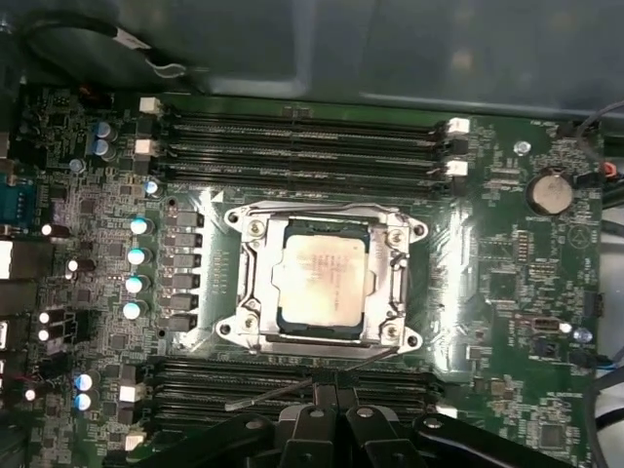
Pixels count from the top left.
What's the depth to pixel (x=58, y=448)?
19.2 centimetres.
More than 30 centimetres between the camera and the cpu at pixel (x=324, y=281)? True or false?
False.
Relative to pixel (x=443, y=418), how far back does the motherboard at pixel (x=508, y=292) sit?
8.7 centimetres.
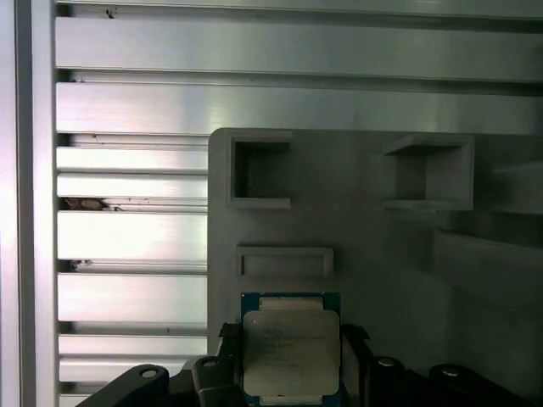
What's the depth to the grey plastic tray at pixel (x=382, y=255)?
20.9 centimetres.
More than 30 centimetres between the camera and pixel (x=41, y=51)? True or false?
False.
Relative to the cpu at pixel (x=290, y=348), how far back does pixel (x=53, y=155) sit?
6.6 centimetres.
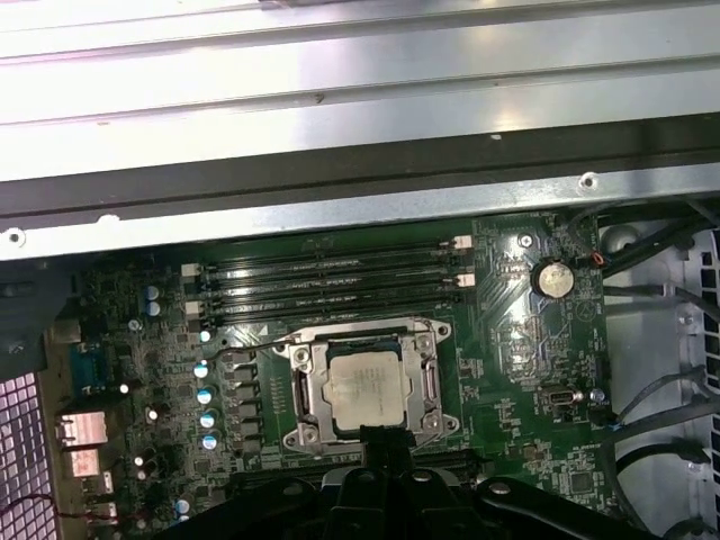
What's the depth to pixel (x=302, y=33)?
27.9 centimetres.
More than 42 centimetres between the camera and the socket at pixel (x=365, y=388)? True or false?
False.
